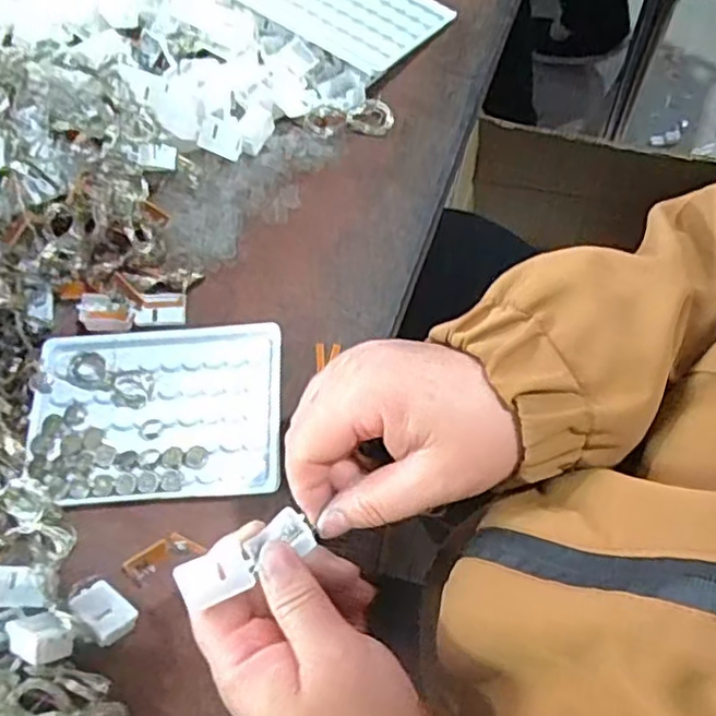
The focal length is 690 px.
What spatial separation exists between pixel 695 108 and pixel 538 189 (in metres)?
0.534

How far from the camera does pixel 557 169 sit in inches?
40.70

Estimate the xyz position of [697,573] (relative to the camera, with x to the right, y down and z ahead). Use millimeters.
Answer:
(93, 59, 176)

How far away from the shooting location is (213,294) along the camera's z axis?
1.366 feet

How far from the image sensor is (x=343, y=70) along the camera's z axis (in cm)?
45.7

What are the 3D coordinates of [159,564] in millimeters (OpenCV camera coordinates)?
(-97, 103, 345)

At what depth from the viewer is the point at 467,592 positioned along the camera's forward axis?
9.88 inches

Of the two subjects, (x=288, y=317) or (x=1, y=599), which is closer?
(x=1, y=599)

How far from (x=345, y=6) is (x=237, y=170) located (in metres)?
0.136

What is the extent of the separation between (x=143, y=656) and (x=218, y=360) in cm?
15.4

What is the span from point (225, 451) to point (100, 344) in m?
0.097

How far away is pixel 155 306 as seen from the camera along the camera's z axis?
410 millimetres

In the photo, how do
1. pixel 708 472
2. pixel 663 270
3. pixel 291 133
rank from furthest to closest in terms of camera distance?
pixel 291 133
pixel 663 270
pixel 708 472

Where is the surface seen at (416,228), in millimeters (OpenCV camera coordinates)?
(36, -77, 422)

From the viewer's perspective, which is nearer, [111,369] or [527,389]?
[527,389]

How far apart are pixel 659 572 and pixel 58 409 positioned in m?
0.315

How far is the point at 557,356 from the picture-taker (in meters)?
0.269

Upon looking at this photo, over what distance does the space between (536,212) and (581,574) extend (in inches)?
38.99

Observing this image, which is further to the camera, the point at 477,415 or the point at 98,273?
the point at 98,273

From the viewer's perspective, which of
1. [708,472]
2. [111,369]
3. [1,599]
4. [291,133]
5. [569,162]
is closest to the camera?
[708,472]

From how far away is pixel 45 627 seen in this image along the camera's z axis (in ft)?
1.054

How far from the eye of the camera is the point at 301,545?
285 mm

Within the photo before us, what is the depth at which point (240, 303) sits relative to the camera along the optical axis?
0.412 m
